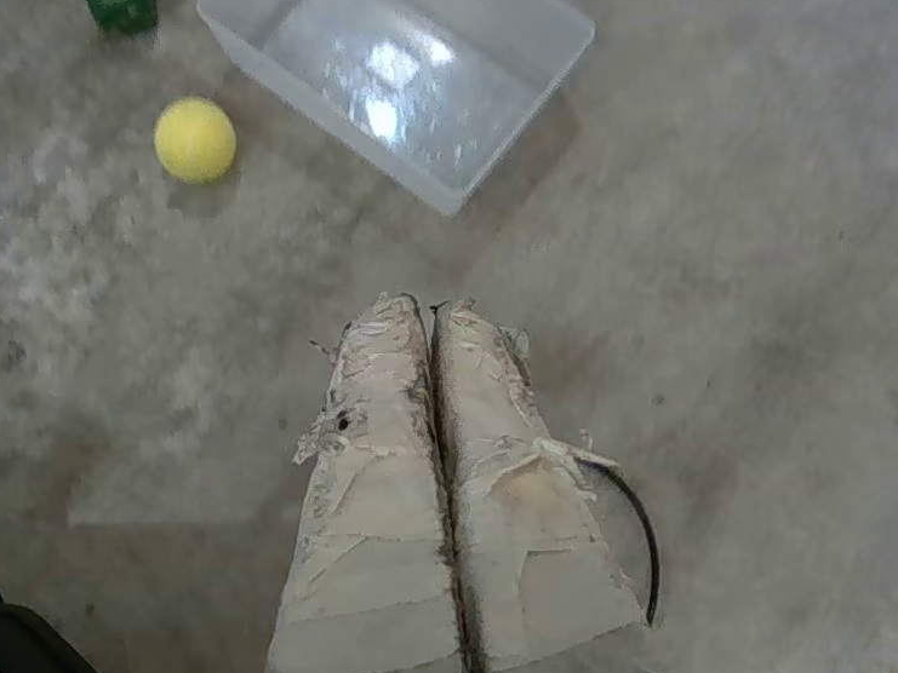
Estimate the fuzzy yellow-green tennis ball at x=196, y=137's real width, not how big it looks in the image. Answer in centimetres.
6.4
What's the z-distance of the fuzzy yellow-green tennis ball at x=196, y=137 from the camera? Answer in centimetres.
61.2
